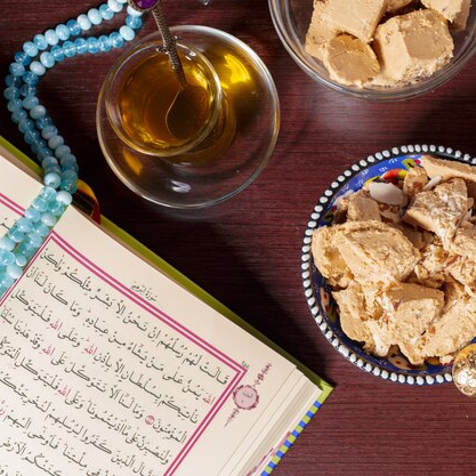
To fit around the glass tea cup located at column 168, row 105, the fingers should spread 7.0 cm.
